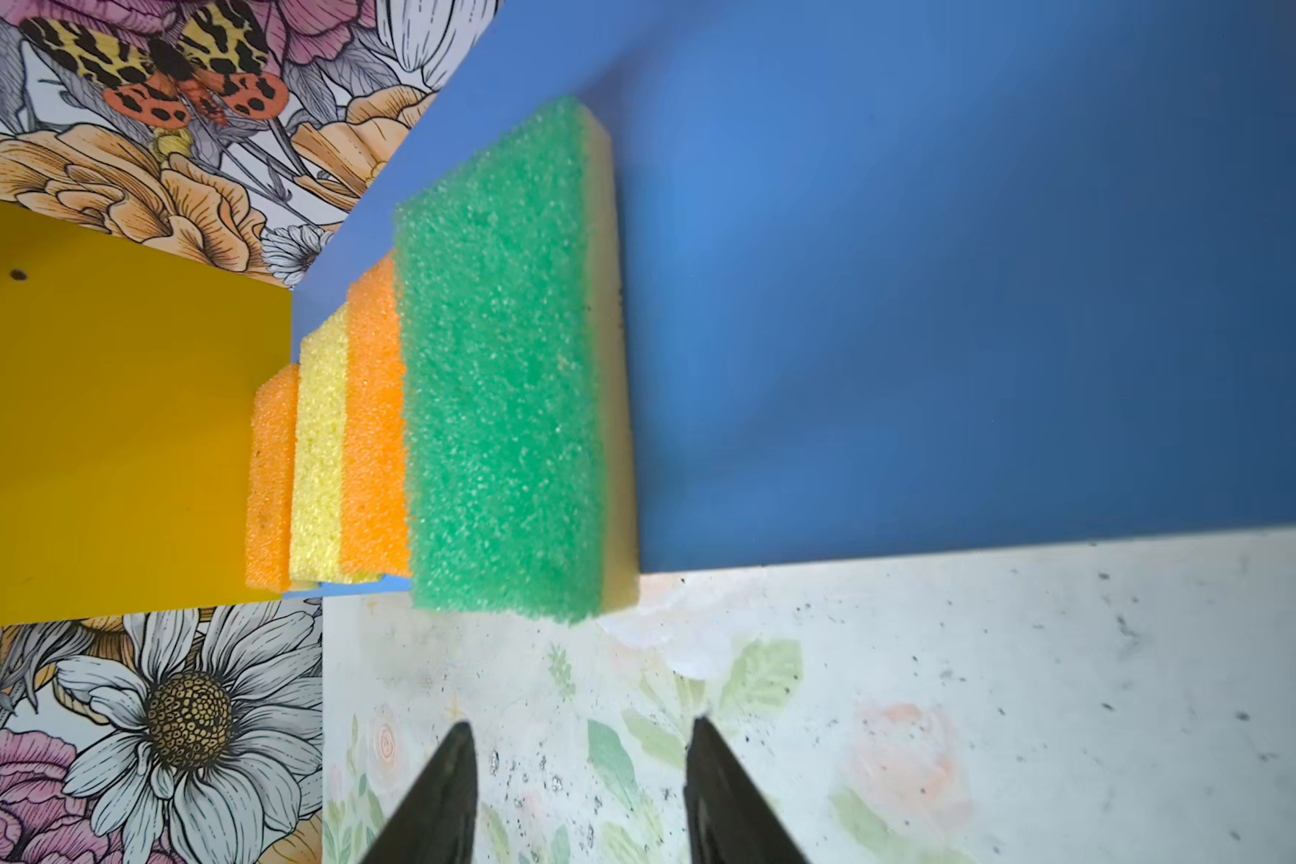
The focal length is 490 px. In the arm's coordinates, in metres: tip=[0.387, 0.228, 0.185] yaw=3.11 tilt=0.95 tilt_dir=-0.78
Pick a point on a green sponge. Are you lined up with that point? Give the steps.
Green sponge: pixel (506, 358)
Going straight down, the gripper lands at: (854, 625)
Gap right in the picture ~ -0.029 m
Gap up in the picture ~ 0.079 m
Picture right, in the arm's axes = (cos(yaw), sin(yaw)) = (cos(3.11), sin(3.11)) = (-1.000, 0.032)
Picture up, in the arm's axes = (-sin(yaw), cos(yaw)) = (-0.032, -1.000)
Move = gap right * picture right + gap up * picture up = -0.029 * (-1.000, 0.032) + 0.079 * (-0.032, -1.000) = (0.026, -0.080) m
Target = tip + move = (0.387, 0.228) + (0.026, -0.080) = (0.413, 0.148) m
Distance to move = sqrt(0.026**2 + (-0.080)**2) = 0.084 m
Lined up (within 0.02 m)? 0.084 >= 0.02, so no
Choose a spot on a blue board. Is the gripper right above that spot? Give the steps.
Blue board: pixel (957, 305)
Going straight down, the gripper lands at: (854, 625)
Gap right in the picture ~ 0.061 m
Gap up in the picture ~ 0.073 m
Picture right, in the arm's axes = (cos(yaw), sin(yaw)) = (cos(3.11), sin(3.11)) = (-1.000, 0.032)
Picture up, in the arm's axes = (-sin(yaw), cos(yaw)) = (-0.032, -1.000)
Move = gap right * picture right + gap up * picture up = 0.061 * (-1.000, 0.032) + 0.073 * (-0.032, -1.000) = (-0.063, -0.071) m
Target = tip + move = (0.387, 0.228) + (-0.063, -0.071) = (0.324, 0.157) m
Distance to move = sqrt((-0.063)**2 + (-0.071)**2) = 0.095 m
Lined up (within 0.02 m)? 0.095 >= 0.02, so no
